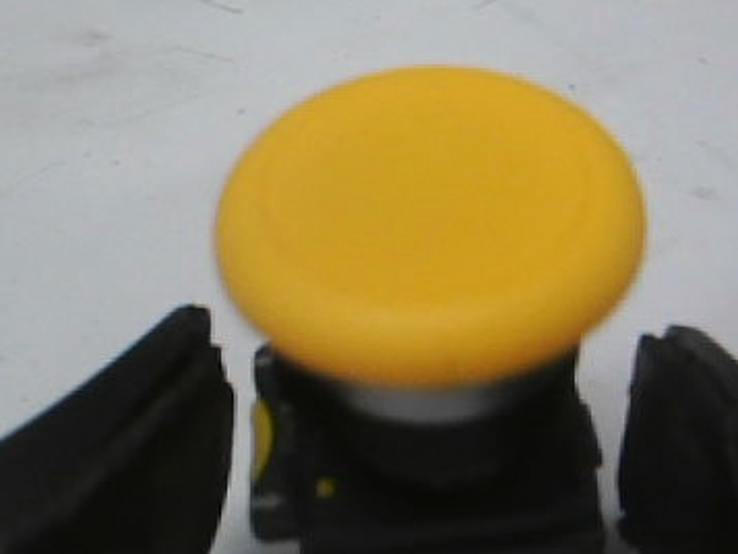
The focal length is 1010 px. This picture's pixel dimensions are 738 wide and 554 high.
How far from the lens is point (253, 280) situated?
85 millimetres

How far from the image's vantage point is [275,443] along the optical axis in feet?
0.376

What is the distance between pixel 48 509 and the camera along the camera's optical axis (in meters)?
0.080

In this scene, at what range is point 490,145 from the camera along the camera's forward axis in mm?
91

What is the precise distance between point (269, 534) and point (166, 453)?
2.2 centimetres

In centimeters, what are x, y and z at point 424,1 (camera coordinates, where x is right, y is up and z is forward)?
(1.3, 6.5, 23.2)

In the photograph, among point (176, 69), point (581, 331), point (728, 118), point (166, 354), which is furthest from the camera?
point (176, 69)

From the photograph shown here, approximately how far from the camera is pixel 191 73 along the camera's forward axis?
21.9 centimetres

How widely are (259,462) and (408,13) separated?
140mm

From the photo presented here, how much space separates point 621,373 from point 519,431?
6.2 centimetres

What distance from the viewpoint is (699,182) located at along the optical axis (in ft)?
0.615

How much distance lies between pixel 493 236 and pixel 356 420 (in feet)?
0.089

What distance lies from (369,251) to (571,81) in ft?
0.452

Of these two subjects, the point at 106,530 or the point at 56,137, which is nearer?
the point at 106,530

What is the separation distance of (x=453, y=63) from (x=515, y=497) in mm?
126

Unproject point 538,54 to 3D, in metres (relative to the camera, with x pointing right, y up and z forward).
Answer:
(0.037, 0.048, 0.216)

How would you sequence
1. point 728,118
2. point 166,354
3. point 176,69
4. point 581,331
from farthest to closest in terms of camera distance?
point 176,69
point 728,118
point 166,354
point 581,331

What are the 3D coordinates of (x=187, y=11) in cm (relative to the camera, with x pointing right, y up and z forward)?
(-4.2, 6.2, 23.5)

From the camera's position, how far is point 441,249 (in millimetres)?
84

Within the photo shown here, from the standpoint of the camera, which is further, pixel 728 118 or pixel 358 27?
pixel 358 27

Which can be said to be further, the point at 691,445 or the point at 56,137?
the point at 56,137

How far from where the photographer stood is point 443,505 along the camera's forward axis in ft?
0.365

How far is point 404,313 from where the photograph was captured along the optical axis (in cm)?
8.1
